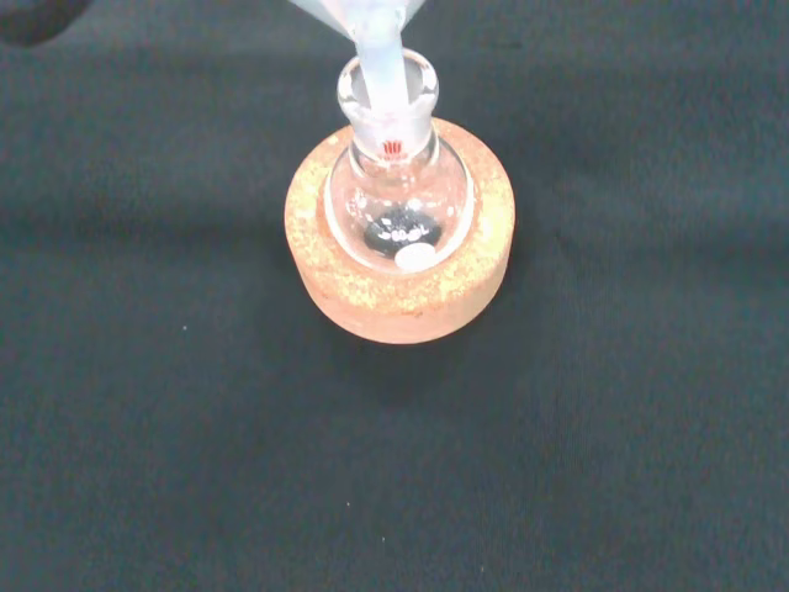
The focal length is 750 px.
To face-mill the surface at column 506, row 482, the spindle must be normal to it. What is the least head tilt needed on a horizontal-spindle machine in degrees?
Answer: 90
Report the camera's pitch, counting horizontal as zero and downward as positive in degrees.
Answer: 66
